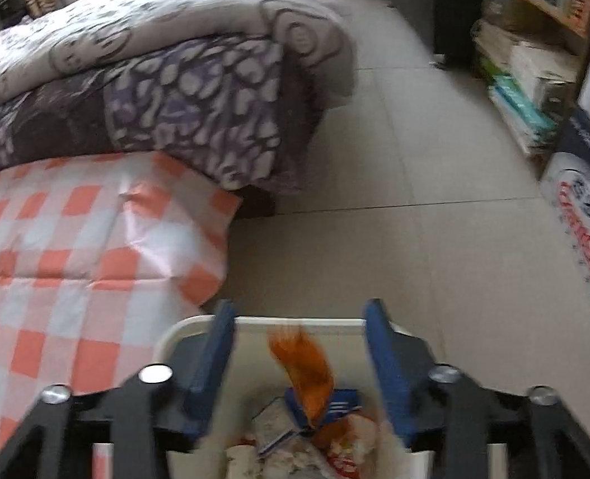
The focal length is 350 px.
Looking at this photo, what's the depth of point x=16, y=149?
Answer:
50.6 centimetres
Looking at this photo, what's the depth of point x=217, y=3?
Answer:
43.5 centimetres
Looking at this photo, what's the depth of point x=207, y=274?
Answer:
37.5 centimetres
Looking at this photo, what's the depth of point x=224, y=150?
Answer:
46.4 centimetres
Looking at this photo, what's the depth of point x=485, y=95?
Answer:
87.6 centimetres
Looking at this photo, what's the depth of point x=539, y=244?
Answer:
57.5 centimetres
